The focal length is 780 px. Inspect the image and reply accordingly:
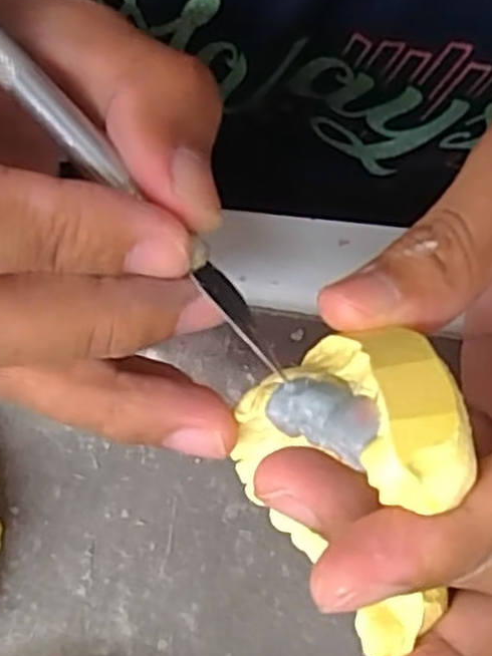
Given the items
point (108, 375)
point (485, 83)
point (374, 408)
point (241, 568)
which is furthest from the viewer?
point (485, 83)

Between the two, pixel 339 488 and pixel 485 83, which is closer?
pixel 339 488

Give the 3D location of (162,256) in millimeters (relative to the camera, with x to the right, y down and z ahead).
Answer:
(-14, -12, 131)

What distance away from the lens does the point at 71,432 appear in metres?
0.20

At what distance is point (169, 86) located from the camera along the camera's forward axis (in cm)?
13.8

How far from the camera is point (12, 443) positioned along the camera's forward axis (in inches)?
8.07

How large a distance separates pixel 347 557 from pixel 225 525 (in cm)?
8.9

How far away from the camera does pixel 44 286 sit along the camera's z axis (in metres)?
0.13

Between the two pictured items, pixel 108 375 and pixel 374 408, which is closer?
pixel 374 408

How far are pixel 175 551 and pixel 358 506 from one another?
8.0 cm

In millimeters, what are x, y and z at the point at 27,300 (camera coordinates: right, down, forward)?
(-36, -5, 129)

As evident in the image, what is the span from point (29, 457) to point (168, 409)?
7.4cm

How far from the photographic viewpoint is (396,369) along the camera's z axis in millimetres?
124

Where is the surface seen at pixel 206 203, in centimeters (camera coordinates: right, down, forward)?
(-0.7, -2.2, 13.8)

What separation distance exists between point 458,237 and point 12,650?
0.465 feet

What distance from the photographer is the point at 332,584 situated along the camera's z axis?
0.11 metres

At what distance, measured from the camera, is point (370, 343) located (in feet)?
0.43

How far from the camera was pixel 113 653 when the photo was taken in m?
0.19

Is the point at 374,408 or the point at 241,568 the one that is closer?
the point at 374,408

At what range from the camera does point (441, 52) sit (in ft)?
0.73

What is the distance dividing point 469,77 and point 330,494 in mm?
151

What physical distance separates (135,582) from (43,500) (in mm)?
32

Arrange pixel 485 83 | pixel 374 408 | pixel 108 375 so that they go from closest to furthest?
1. pixel 374 408
2. pixel 108 375
3. pixel 485 83
